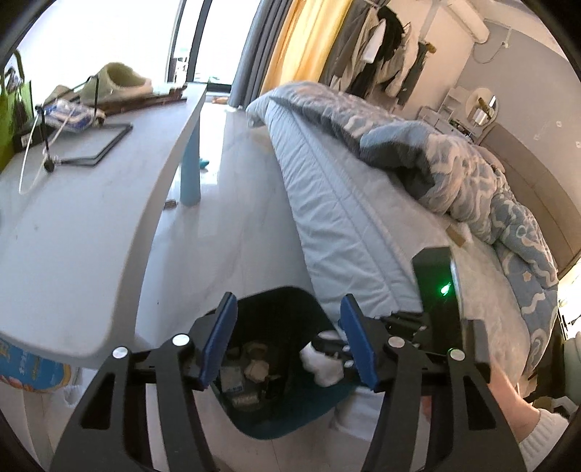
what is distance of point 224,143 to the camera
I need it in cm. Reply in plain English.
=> Depth: 118.8 cm.
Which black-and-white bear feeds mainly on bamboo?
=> The giant panda
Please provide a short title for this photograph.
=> Gripper at Work in a Bedroom
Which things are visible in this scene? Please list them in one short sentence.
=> The scene shows a bed with patterned bedding, a table, a dark open container, hanging clothes, a yellow curtain, a fan and a black gripper.
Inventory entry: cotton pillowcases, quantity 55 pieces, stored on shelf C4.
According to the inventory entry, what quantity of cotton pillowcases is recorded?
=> The recorded quantity is 55 pieces.
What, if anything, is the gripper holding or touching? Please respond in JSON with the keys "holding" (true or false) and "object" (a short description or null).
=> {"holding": true, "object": "crumpled white item"}
